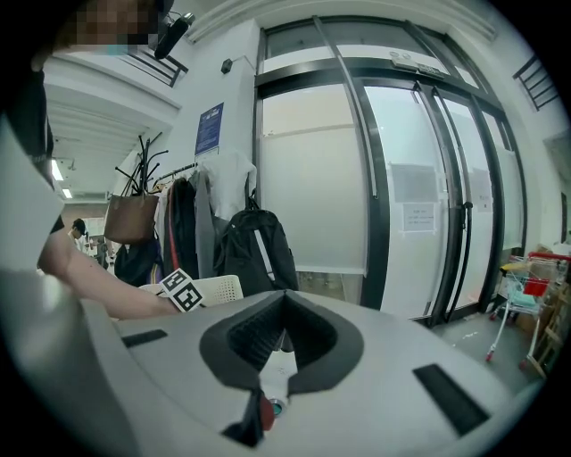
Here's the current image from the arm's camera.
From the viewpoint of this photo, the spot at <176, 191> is 61.4 cm away.
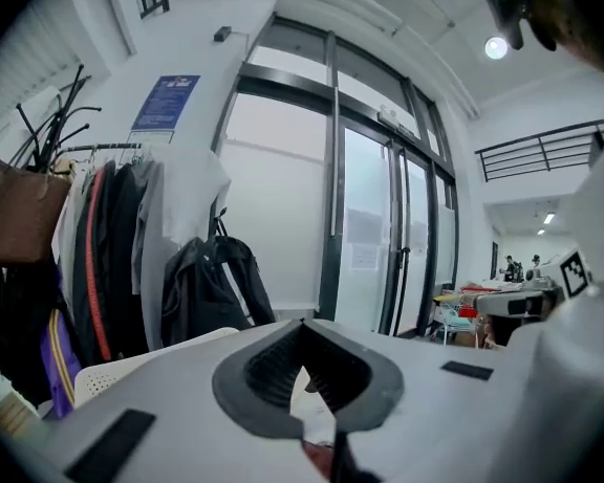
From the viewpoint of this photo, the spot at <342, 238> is 131.1 cm away.
